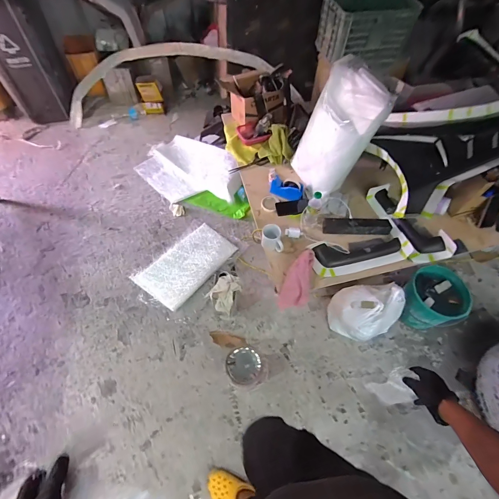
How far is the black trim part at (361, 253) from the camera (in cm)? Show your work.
Edge pixels: (314, 255), (400, 248)
Actual span ≈ 38.5 cm
Apparent span = √((400 - 314)² + (255 - 248)²) = 86 px
Focal length ≈ 300 px
Distance = focal length × actual span / apparent span = 300 × 38.5 / 86 = 134.3 cm
